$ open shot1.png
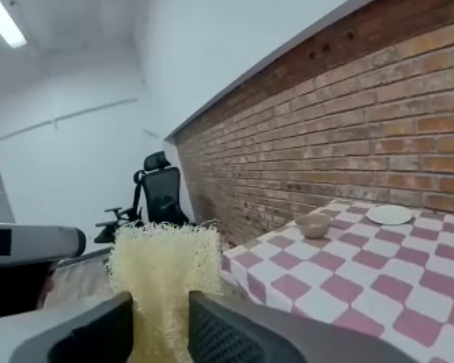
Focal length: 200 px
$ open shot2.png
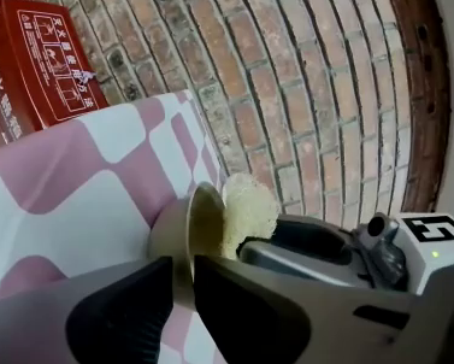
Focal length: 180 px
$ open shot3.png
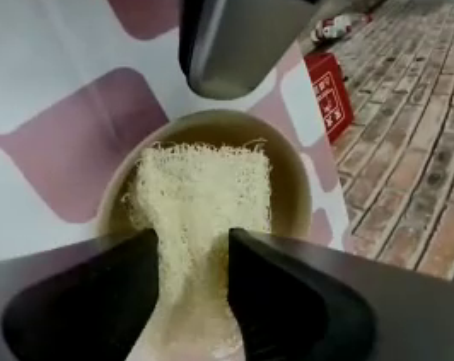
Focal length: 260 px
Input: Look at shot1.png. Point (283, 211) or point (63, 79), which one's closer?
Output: It's point (283, 211).
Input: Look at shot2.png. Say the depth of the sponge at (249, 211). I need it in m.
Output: That's 0.13 m.
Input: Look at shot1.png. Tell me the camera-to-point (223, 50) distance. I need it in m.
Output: 1.13 m or so.
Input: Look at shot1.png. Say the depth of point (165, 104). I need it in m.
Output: 2.38 m or so.
